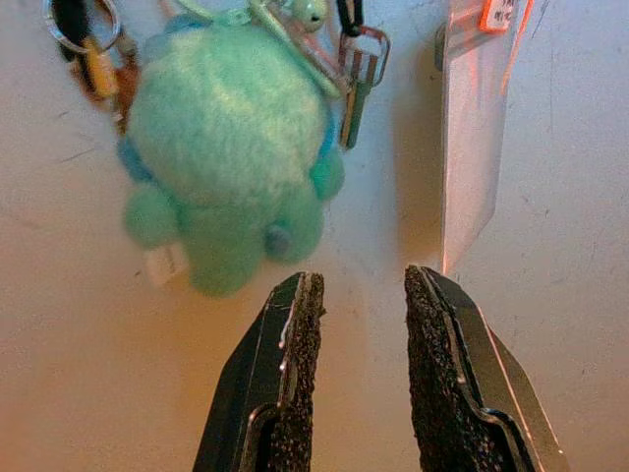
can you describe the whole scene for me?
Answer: a fuzzy green plush toy lies on a pale, scuffed surface, with metal rings, clips and cords around its top. to its right is a flat, pale panel-like object with an orange piece at the top. the two dark, rough-padded jaws of a gripper reach in from the bottom, open and empty.
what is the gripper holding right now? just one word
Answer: nothing
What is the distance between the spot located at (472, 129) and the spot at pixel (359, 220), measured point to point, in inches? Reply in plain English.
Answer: ~2.2in
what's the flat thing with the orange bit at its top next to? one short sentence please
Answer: it's to the right of the green plush toy.
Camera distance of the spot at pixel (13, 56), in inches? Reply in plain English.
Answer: Approximately 5.1in.
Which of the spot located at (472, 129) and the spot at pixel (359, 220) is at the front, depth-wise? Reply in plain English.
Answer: The spot located at (472, 129) is nearer.
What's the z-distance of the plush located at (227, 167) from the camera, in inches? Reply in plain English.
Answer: It's roughly 4.5in from the lens.
